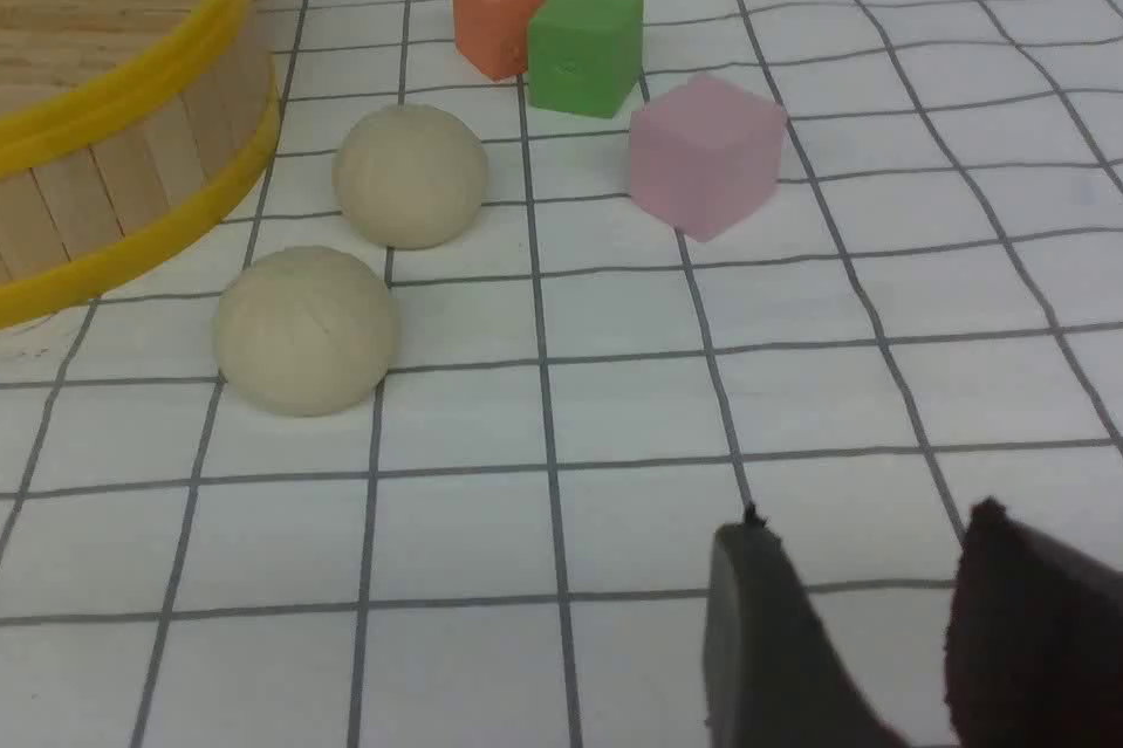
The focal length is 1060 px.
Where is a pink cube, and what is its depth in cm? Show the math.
Position in the image: (707, 153)
Edge pixels: (629, 126), (777, 189)
Size in the image = √((777 − 629)² + (189 − 126)²) = 161 px
Physical size ≈ 5.2 cm
Depth = focal length × physical size ÷ size in the image = 1060 × 5.2 ÷ 161 = 34.2 cm
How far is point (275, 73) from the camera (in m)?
0.44
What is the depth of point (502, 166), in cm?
37.3
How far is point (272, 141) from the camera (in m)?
0.40
